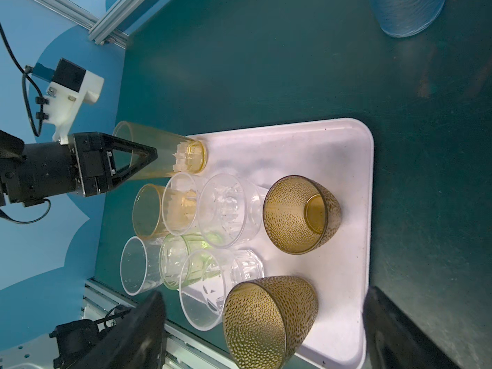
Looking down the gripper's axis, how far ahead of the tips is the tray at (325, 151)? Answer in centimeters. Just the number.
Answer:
22.6
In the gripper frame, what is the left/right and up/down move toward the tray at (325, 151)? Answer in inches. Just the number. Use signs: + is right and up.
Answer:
[3.6, -1.4]
